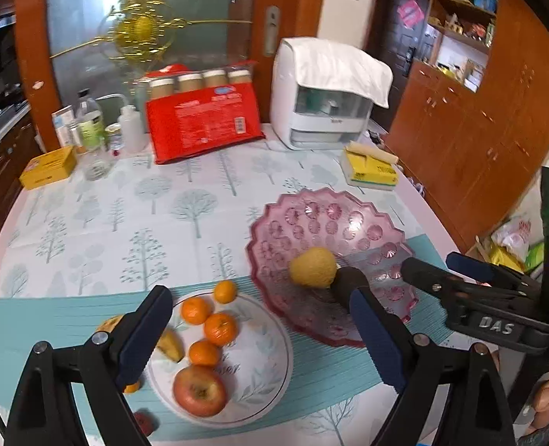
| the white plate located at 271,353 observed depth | 29.3 centimetres. |
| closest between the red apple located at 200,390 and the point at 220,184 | The red apple located at 200,390. |
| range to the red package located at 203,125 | 50.8 centimetres. |
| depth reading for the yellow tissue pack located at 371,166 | 53.4 centimetres. |
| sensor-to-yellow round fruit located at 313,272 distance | 31.2 centimetres. |
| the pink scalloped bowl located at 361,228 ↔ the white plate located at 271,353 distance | 26.5 centimetres. |
